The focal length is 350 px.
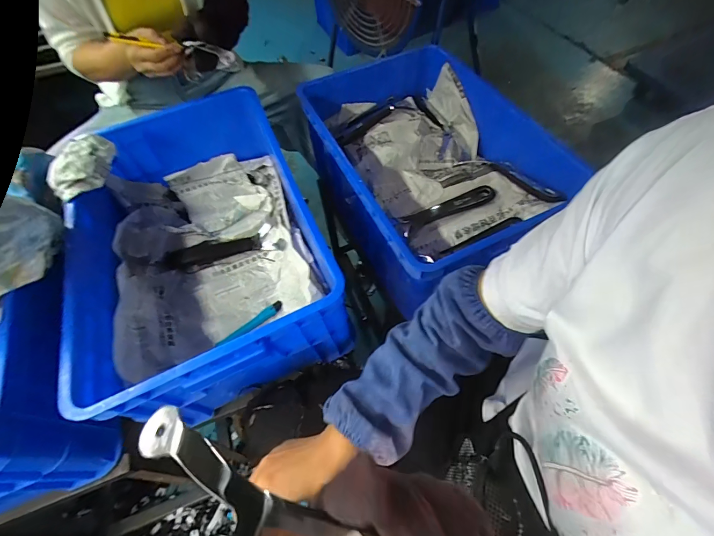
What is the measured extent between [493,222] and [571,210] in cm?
34.9

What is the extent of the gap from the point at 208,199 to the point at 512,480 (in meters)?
0.72

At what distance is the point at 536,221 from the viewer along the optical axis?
51.6 centimetres

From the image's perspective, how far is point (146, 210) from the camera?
71.5cm

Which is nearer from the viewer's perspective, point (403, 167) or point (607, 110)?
point (403, 167)

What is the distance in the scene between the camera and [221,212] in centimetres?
72.9

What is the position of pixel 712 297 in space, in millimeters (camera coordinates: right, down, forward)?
(181, 15, 179)

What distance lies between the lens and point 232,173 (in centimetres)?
78.2

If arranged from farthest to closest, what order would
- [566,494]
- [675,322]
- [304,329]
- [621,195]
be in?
[304,329]
[566,494]
[621,195]
[675,322]

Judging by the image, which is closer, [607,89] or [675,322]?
[675,322]

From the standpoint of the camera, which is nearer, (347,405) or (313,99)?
(347,405)

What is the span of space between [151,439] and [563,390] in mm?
261

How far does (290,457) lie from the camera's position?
1.196ft

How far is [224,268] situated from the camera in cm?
66.1

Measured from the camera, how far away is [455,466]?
397mm

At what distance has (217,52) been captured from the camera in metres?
0.61

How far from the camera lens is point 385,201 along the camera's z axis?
0.67 metres

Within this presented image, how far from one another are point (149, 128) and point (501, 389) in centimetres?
76.1

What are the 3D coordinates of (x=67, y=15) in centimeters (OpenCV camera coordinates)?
(-58.3, -50.9, 70.7)

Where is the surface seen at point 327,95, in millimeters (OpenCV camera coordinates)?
(-66, -380, 775)

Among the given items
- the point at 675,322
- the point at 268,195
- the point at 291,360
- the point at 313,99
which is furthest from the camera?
the point at 313,99

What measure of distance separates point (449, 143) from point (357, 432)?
60.6cm

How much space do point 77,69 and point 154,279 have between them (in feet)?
1.69
